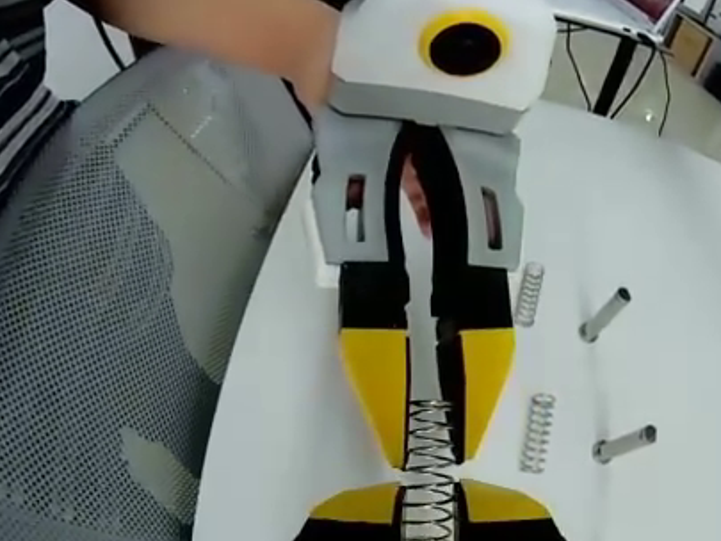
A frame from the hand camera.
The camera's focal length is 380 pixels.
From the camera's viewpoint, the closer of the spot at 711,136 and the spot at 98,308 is the spot at 98,308.
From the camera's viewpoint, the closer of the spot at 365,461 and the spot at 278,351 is the spot at 365,461.
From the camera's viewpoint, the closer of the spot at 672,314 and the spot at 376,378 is the spot at 376,378.
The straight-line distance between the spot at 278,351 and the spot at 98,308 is 0.13 m.
